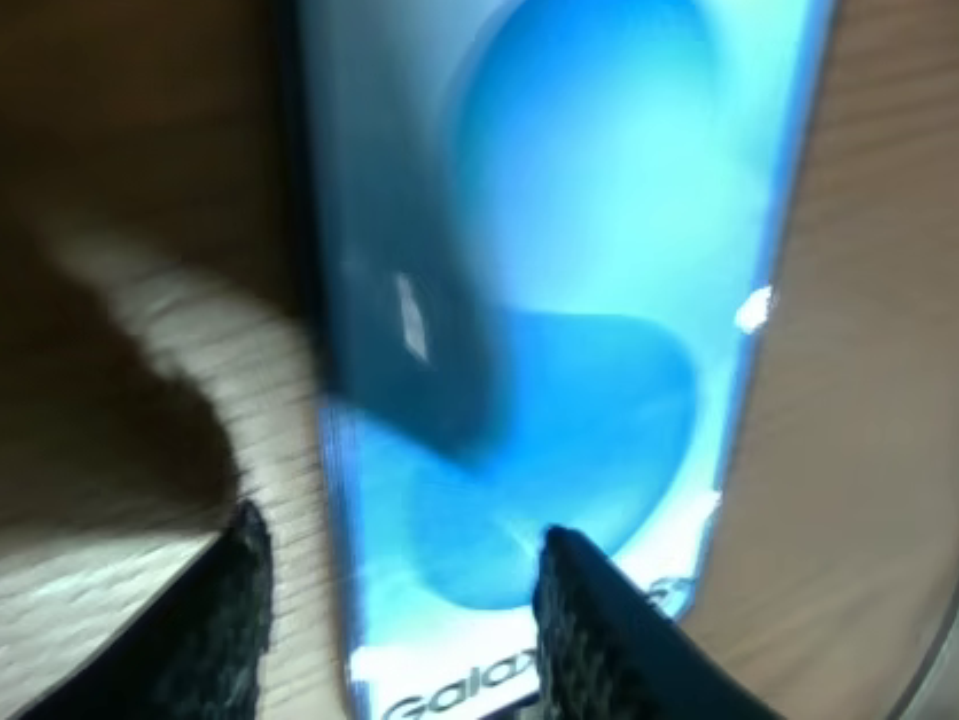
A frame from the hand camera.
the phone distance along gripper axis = 17 millimetres
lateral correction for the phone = Right
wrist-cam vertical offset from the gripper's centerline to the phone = 62 millimetres up
